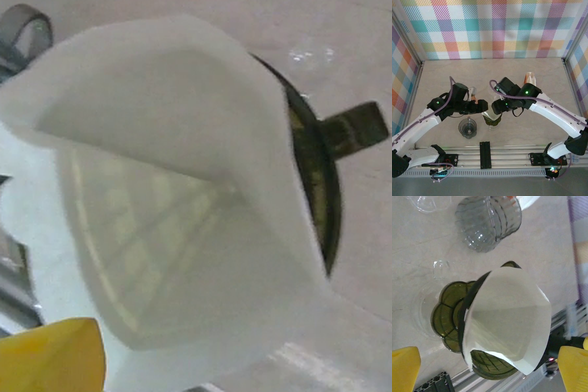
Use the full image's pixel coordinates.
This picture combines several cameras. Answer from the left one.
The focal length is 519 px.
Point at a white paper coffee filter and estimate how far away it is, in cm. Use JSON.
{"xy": [154, 215], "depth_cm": 19.1}
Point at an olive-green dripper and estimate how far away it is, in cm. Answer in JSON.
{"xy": [351, 129], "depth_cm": 16.1}
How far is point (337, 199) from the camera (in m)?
0.153
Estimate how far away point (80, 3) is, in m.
0.341
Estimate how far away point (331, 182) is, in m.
0.153
